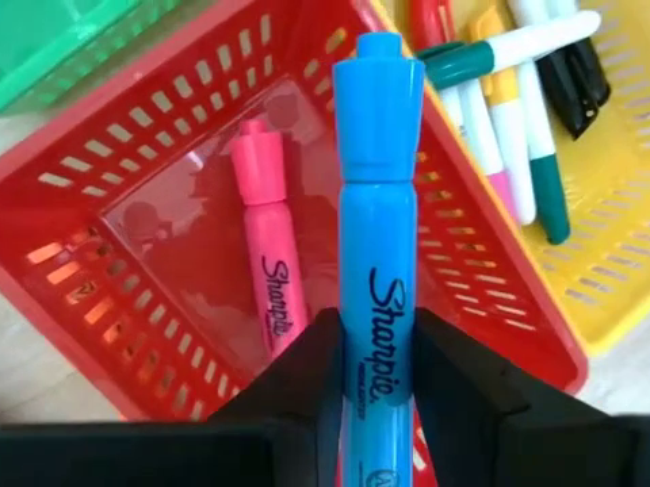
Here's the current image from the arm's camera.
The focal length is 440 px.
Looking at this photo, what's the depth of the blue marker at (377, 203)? Roughly 3.2 in
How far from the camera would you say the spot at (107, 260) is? Roughly 6.0 in
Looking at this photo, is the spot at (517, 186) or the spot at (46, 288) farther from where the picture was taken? The spot at (517, 186)
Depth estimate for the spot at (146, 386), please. Roughly 5.0 in
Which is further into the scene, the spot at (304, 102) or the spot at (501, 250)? The spot at (304, 102)
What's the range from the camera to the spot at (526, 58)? Roughly 6.5 in
